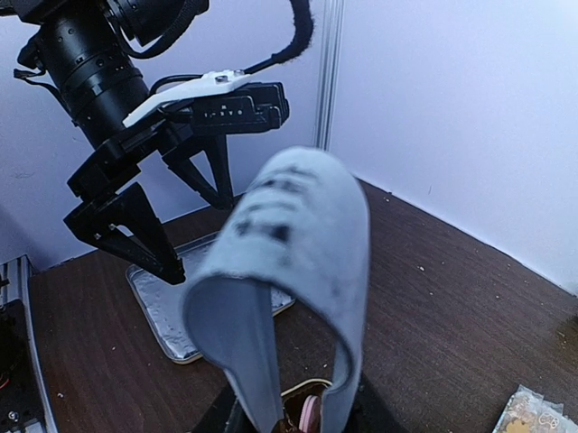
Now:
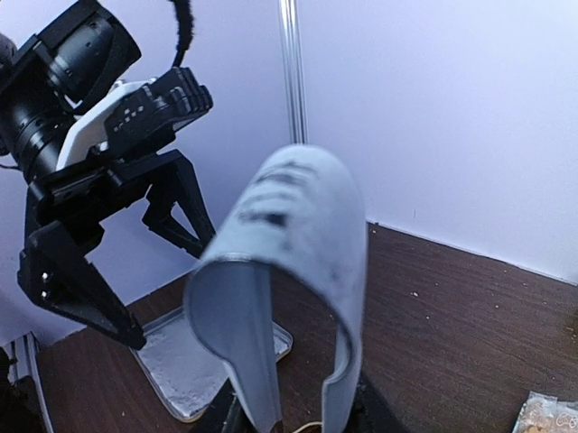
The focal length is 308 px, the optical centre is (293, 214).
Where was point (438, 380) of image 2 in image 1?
[435, 356]
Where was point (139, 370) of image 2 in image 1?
[136, 304]
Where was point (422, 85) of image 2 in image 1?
[461, 66]
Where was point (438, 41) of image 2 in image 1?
[485, 28]
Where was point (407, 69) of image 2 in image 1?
[449, 48]
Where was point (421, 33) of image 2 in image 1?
[469, 16]
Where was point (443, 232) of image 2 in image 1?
[455, 214]
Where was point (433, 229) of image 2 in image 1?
[445, 210]
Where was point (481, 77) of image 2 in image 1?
[522, 71]
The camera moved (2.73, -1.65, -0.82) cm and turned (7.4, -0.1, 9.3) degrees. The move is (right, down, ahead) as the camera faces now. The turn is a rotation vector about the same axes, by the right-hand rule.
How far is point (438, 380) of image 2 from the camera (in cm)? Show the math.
Match in image 1: (435, 356)
Lens distortion: too large to triangulate
Estimated depth ~ 30.3 cm
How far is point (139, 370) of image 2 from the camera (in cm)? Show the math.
Match in image 1: (136, 304)
Lens distortion: too large to triangulate
Estimated depth ~ 34.3 cm
